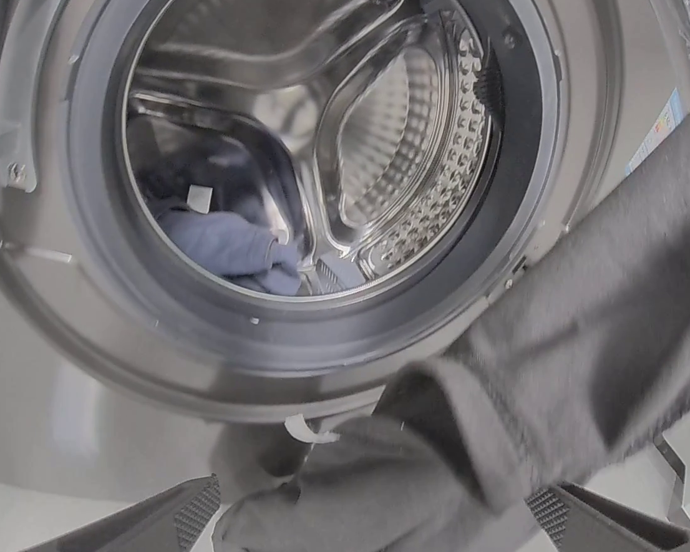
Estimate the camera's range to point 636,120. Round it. 22 centimetres
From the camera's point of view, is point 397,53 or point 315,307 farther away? Point 397,53
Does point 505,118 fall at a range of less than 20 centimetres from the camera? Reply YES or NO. NO
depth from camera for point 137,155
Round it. 41 centimetres
